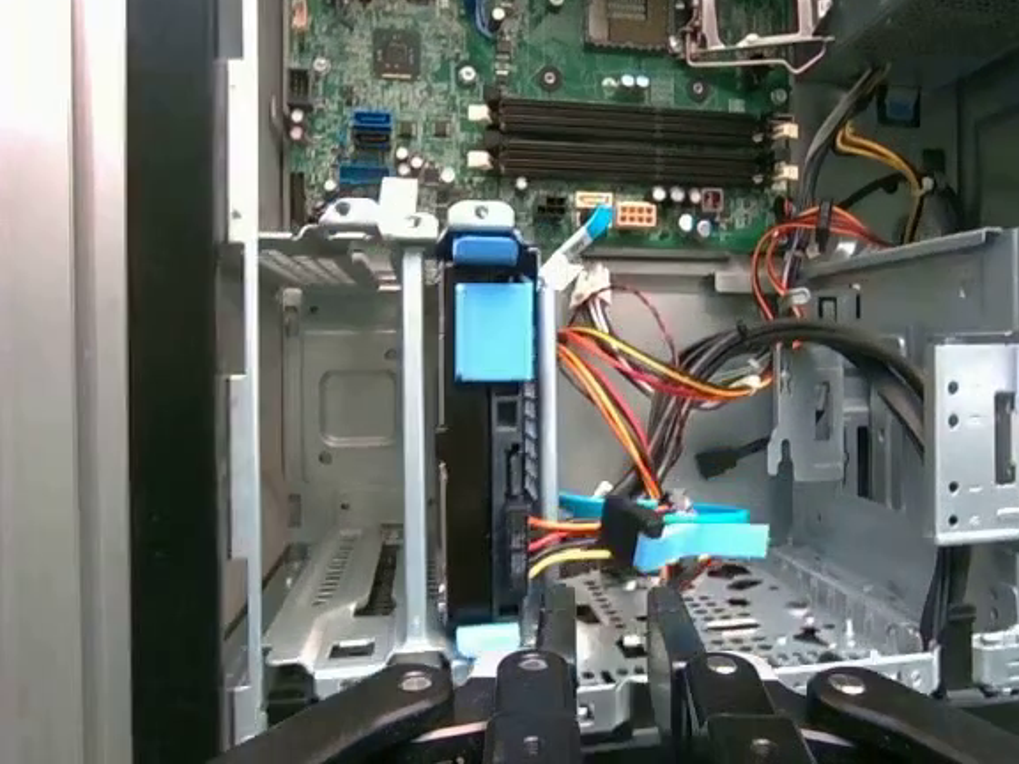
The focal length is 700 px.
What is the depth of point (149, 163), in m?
0.16
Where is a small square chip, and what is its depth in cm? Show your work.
Position in the image: (395, 46)
Edge pixels: (397, 29), (397, 78)
Size in the image = 78 - 29 = 49 px
Actual size ~ 2.3 cm
Distance = focal length * actual size / size in the image = 700 * 2.3 / 49 = 32.9 cm
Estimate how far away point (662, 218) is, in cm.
34.2
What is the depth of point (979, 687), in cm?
20.6
